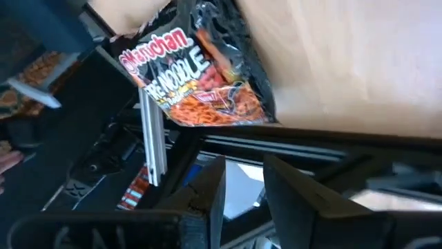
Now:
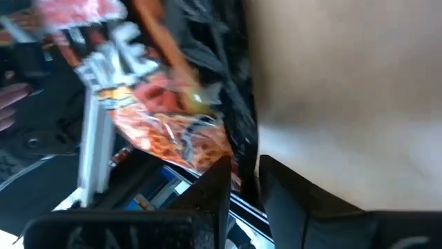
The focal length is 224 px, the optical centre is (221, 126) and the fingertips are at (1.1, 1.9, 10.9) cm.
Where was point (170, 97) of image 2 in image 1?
[218, 76]
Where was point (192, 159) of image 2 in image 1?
[236, 110]
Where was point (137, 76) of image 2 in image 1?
[200, 71]
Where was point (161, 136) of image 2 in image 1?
[211, 109]
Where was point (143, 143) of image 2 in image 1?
[197, 120]
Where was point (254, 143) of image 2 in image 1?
[269, 91]
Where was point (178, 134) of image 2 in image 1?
[225, 97]
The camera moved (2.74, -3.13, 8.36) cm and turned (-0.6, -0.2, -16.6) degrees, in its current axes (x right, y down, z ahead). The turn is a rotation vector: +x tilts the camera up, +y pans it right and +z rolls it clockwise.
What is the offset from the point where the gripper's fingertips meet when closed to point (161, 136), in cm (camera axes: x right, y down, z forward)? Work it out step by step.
Match in image 1: (211, 109)
Lens distortion: small
Corrected for the turn = (211, 109) rotated by (0.6, 0.2, 16.6) degrees = (217, 105)
Parallax in x = 217 - 161 = 56 px
Pixels from centre = 217 - 221 = -4 px
Depth = (focal length * move right - pixels from centre * move ahead) / parallax = (224 * 2.74 - (-4) * 8.36) / 56 = (613.76 - (-33.44)) / 56 = 647.2 / 56 = 11.6 cm
Right of the camera = (x - centre x) * depth / focal length = (161 - 221) * 11.6 / 224 = -3.1 cm
Down from the camera = (y - centre y) * depth / focal length = (136 - 126) * 11.6 / 224 = 0.5 cm
Offset = (right, down, depth) - fingertips = (-3.1, 0.5, 11.6) - (1.1, 1.9, 10.9) = (-4.2, -1.4, 0.7) cm
Between the fingers? maybe
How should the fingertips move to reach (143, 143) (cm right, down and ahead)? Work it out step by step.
Match in image 1: (197, 120)
Lens distortion: small
Corrected for the turn = (197, 120) rotated by (0.6, 0.2, 16.6) degrees = (201, 111)
Parallax in x = 201 - 143 = 58 px
Pixels from centre = 201 - 221 = -20 px
Depth = (focal length * move right - pixels from centre * move ahead) / parallax = (224 * 2.74 - (-20) * 8.36) / 58 = (613.76 - (-167.2)) / 58 = 780.96 / 58 = 13.5 cm
Right of the camera = (x - centre x) * depth / focal length = (143 - 221) * 13.5 / 224 = -4.7 cm
Down from the camera = (y - centre y) * depth / focal length = (143 - 126) * 13.5 / 224 = 1.0 cm
Offset = (right, down, depth) - fingertips = (-4.7, 1.0, 13.5) - (1.1, 1.9, 10.9) = (-5.8, -0.9, 2.6) cm
Between the fingers? no
